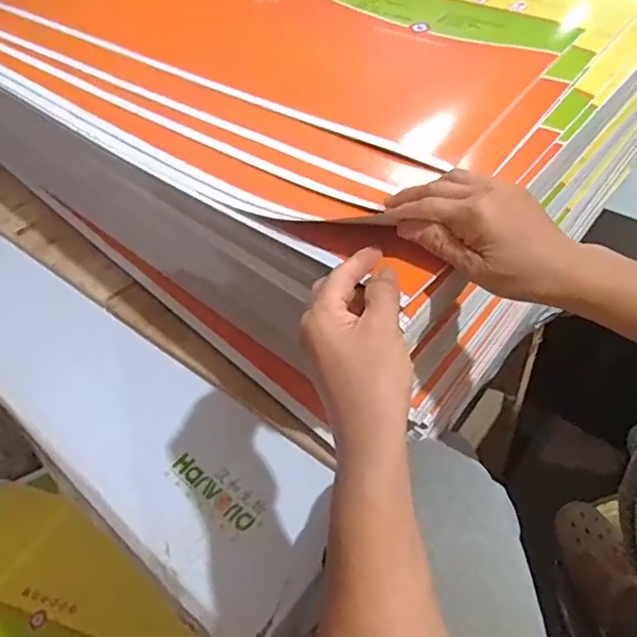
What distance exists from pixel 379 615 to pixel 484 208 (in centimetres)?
23.4

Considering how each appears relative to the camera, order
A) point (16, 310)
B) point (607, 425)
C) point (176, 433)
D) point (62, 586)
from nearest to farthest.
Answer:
point (176, 433), point (16, 310), point (607, 425), point (62, 586)

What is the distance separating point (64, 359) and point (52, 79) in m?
0.30

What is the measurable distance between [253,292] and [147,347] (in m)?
0.19

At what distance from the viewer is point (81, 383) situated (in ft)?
2.07

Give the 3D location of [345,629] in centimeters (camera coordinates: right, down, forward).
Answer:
(1.7, 15.8, 32.2)

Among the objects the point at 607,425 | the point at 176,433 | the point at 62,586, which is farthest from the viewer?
the point at 62,586

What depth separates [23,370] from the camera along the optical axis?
645 millimetres

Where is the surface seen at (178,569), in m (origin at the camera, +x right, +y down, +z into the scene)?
(-0.106, 0.194, 0.504)

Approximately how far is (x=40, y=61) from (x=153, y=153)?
25.0cm

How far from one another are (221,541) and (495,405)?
547mm

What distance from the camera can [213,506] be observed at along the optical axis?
53.1 centimetres

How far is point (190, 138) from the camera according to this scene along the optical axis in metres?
0.55

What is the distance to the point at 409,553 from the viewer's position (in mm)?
333

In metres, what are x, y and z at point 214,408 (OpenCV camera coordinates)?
(-0.097, 0.082, 0.588)

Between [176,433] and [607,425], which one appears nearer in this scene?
[176,433]

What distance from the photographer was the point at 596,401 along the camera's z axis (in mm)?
1198

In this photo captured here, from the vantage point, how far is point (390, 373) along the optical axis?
1.078 feet

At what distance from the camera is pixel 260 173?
0.50 meters

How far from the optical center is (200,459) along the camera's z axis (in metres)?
0.56

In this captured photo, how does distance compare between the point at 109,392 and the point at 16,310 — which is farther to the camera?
the point at 16,310

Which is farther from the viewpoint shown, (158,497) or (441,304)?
(158,497)

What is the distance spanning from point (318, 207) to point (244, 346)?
0.642 feet
